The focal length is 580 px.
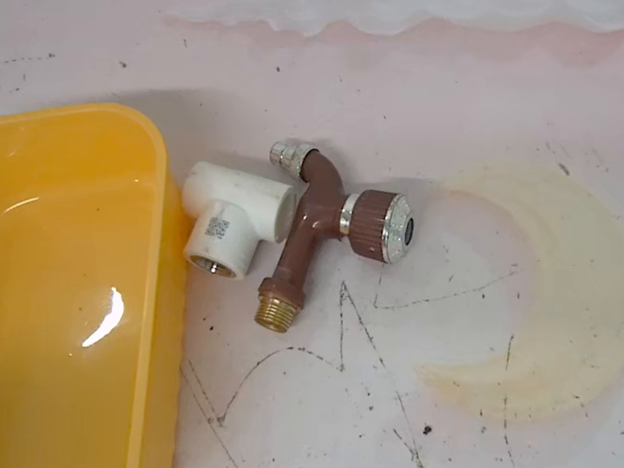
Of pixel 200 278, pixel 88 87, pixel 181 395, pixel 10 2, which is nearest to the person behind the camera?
pixel 181 395

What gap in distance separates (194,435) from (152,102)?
226 millimetres

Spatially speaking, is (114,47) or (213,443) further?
(114,47)

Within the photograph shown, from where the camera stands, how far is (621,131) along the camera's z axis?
1.155ft

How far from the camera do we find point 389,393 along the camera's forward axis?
32.1 centimetres

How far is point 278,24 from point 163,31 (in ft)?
0.30

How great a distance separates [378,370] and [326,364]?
3.0cm

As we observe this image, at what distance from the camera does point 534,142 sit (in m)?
0.36

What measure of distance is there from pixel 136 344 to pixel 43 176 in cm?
12.6

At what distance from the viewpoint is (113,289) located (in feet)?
1.25

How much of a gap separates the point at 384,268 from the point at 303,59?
0.17m

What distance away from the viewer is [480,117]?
379 mm

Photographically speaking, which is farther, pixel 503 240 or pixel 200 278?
pixel 200 278

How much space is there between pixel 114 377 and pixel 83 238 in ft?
0.30

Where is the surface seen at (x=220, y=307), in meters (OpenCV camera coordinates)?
(-0.052, 0.041, 0.364)

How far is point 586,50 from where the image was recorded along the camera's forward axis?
382 mm

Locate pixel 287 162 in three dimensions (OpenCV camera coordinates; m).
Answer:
(-0.013, -0.042, 0.374)

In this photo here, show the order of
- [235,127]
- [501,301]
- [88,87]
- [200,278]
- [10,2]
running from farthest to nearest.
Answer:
[10,2] → [88,87] → [235,127] → [200,278] → [501,301]

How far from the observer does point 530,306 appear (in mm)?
321

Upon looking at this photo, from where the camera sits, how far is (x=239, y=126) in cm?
41.8

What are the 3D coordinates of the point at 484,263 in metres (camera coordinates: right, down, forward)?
(0.104, 0.016, 0.337)

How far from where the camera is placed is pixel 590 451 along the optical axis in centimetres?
28.5
